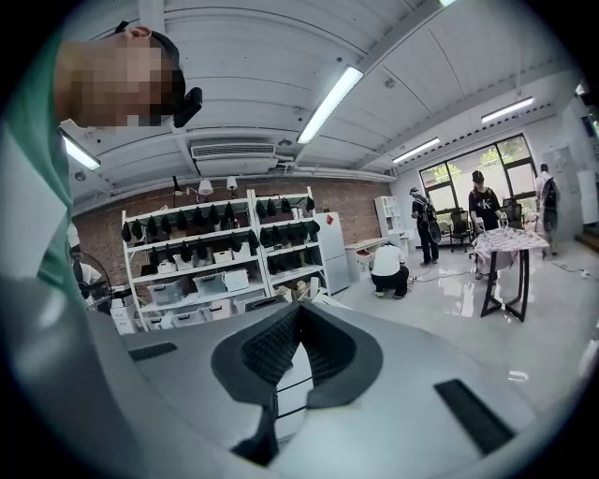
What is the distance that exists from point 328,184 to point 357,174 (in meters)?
0.89

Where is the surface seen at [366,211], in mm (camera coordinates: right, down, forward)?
(2089, -751, 4231)

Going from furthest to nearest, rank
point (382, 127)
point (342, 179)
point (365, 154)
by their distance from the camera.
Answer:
1. point (342, 179)
2. point (365, 154)
3. point (382, 127)

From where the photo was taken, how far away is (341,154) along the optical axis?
3.17 metres

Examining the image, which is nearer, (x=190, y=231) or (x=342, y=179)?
(x=190, y=231)

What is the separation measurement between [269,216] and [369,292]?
232.6cm

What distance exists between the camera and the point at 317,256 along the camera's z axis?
253.3 cm

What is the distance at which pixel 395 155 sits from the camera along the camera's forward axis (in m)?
3.36

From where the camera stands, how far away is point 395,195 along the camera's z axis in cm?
461.1

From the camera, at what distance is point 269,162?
2.36 m

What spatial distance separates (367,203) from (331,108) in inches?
138.80

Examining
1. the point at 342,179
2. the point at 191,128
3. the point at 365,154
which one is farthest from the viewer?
the point at 342,179

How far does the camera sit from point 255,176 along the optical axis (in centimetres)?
266.4

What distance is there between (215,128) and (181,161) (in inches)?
32.97

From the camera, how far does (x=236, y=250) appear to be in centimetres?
189.8

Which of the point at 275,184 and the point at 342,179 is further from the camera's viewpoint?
the point at 342,179

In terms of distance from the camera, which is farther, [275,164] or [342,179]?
[342,179]

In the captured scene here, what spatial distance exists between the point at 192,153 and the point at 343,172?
3.33 meters

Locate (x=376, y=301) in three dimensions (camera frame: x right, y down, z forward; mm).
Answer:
(1293, 1132, 2110)

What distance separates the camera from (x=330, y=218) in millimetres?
2758

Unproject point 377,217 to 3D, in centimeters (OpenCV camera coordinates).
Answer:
(261.2, -61.0, 444.0)

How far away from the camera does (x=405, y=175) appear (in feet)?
13.40

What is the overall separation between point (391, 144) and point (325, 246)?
293.7 centimetres
